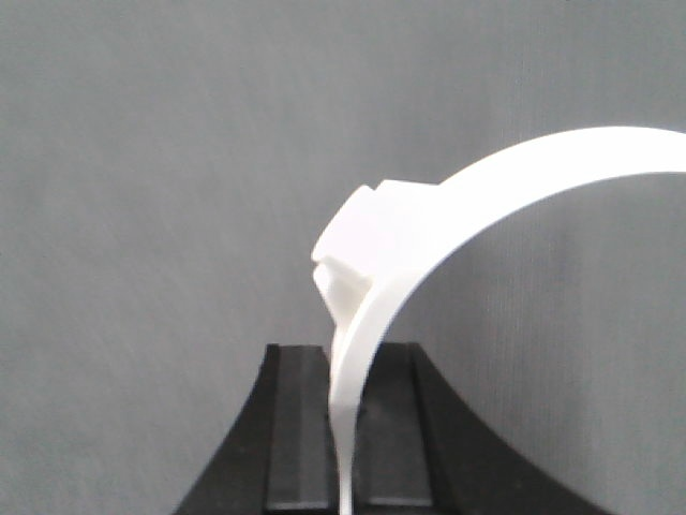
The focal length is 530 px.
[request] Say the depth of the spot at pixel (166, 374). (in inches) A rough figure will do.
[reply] ~13in.
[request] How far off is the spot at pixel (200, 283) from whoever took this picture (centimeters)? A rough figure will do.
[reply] ~36cm.
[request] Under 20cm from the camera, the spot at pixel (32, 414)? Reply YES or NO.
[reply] NO.
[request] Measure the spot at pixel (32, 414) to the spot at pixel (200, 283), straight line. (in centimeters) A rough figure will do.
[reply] ~13cm.
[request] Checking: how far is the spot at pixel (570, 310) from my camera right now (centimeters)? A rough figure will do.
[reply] ~32cm.
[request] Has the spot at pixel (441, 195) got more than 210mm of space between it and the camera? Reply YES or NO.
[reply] NO.
